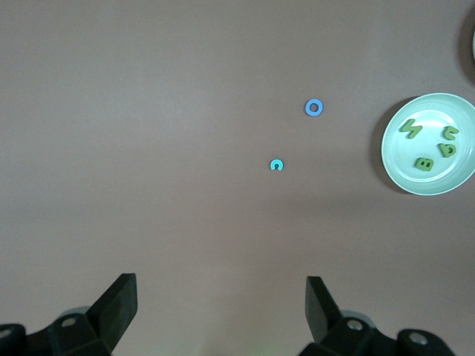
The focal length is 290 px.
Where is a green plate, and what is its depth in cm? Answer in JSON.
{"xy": [427, 153], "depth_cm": 57.5}
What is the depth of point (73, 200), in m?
0.626
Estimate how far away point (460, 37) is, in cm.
54.0
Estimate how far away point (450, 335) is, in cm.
65.2
